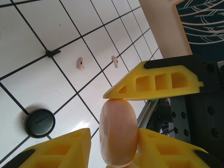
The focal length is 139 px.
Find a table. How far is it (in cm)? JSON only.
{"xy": [32, 21], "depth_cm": 26.2}
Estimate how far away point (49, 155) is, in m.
0.061
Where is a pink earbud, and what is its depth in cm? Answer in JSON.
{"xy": [81, 63], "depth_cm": 31.7}
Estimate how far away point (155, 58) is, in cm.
62.0
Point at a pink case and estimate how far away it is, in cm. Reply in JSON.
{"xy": [117, 136], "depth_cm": 8.1}
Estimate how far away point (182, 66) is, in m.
0.092
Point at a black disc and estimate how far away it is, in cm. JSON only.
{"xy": [39, 122], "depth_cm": 22.9}
